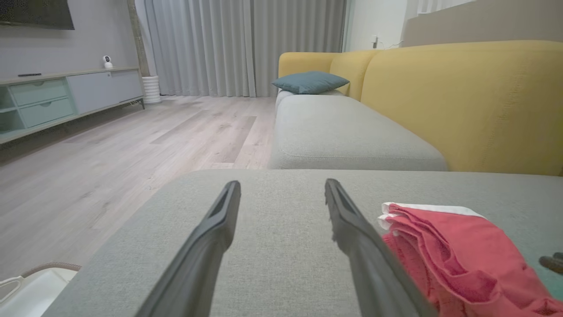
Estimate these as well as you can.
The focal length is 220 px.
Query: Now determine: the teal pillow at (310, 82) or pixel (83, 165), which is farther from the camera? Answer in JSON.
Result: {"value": "teal pillow at (310, 82)"}
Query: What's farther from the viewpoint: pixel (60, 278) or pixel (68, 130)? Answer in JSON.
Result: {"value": "pixel (68, 130)"}
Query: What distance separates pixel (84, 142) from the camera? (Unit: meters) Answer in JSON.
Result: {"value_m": 1.66}
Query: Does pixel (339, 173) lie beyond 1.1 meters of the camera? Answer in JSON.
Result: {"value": false}
